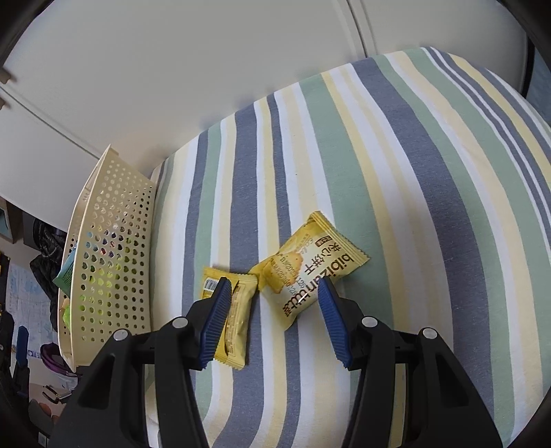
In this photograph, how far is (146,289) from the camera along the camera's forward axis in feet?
0.691

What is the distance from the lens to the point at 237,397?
128 millimetres

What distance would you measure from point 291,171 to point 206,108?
0.169 meters

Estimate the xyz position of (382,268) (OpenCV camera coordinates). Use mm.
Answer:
(70, 26, 123)

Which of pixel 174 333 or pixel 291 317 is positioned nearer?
pixel 174 333

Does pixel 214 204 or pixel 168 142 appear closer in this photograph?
pixel 214 204

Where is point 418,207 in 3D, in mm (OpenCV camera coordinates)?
(100, -14, 124)

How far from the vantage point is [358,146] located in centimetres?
16.2

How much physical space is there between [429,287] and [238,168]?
0.668 ft

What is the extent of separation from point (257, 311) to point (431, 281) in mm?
125

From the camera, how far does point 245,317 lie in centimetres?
14.5

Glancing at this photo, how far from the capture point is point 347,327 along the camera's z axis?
0.073 metres

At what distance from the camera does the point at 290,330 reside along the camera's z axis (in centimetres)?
13.5

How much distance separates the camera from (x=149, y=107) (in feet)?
0.731

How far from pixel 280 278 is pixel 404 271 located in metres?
0.083

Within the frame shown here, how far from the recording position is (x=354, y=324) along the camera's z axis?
0.075 m

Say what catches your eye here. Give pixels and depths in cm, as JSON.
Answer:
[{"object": "basket", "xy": [106, 255], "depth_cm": 17.6}]
